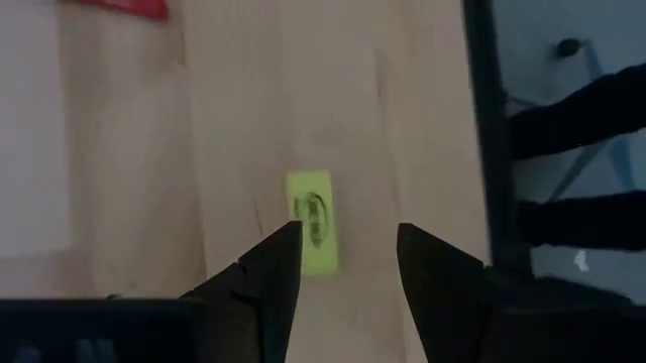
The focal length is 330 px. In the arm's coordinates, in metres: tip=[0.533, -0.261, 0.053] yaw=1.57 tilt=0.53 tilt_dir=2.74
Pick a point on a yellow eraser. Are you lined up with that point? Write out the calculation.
Yellow eraser: at (311, 223)
Where the gripper would land: (322, 237)
Error right in the image ≈ -0.006 m
Error up in the image ≈ 0.007 m
Image right, in the arm's axes = (cos(yaw), sin(yaw)) = (cos(1.57), sin(1.57)) = (0.001, 1.000)
Image up, in the arm's axes = (-sin(yaw), cos(yaw)) = (-1.000, 0.001)
Move = error right · image right + error up · image up = -0.006 · (0.001, 1.000) + 0.007 · (-1.000, 0.001) = (-0.007, -0.006) m
Target = tip + move = (0.533, -0.261) + (-0.007, -0.006) = (0.526, -0.267) m
Length of the move = √((-0.007)² + (-0.006)²) = 0.009 m
Lined up (within 0.02 m)? 0.009 < 0.02, so yes
